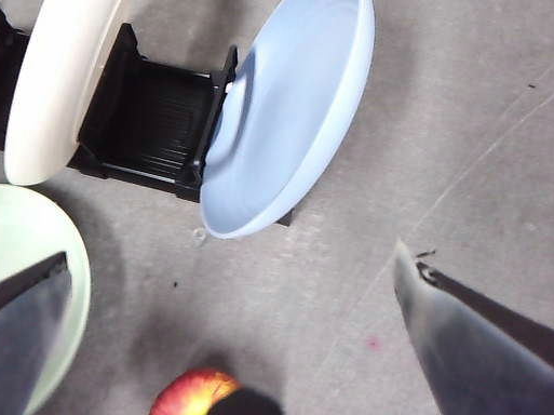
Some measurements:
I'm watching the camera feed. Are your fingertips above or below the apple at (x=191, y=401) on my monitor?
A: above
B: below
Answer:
A: above
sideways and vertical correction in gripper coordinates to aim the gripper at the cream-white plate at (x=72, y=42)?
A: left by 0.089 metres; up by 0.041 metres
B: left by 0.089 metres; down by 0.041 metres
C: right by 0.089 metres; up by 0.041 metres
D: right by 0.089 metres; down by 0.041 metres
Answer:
A: left by 0.089 metres; up by 0.041 metres
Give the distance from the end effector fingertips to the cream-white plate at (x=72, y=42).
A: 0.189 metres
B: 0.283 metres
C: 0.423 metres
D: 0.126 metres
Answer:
A: 0.189 metres
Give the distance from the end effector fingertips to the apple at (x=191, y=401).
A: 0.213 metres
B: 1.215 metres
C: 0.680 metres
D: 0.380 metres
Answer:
A: 0.213 metres
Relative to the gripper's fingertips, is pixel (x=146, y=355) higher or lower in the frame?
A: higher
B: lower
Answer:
B: lower
